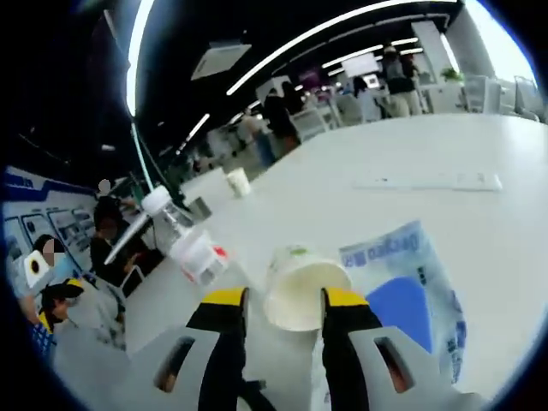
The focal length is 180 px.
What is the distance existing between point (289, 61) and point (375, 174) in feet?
17.078

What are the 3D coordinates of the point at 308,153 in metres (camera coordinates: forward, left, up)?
(0.705, -0.104, 0.222)

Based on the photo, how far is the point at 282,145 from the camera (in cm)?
344.3

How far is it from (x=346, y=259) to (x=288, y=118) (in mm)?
3241

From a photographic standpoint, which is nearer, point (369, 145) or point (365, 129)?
point (369, 145)

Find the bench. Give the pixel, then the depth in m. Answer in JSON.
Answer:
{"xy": [411, 154], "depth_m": 0.333}

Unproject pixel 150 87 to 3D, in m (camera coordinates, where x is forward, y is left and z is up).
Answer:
(2.079, 2.429, 2.219)

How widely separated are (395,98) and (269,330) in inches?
108.28

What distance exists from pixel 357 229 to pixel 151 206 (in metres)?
0.256

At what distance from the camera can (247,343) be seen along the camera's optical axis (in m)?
0.160

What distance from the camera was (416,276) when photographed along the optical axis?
0.128 meters

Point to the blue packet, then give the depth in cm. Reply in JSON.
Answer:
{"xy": [411, 287], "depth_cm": 12.3}

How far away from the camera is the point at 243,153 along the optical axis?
461.7 centimetres

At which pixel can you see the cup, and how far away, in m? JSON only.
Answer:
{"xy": [300, 284], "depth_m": 0.133}

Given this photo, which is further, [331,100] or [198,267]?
[331,100]

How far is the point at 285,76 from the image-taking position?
402.2 centimetres

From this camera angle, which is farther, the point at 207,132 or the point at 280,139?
the point at 207,132

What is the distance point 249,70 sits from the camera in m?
3.493

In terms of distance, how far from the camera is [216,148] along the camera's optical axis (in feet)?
15.224

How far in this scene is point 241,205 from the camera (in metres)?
0.545
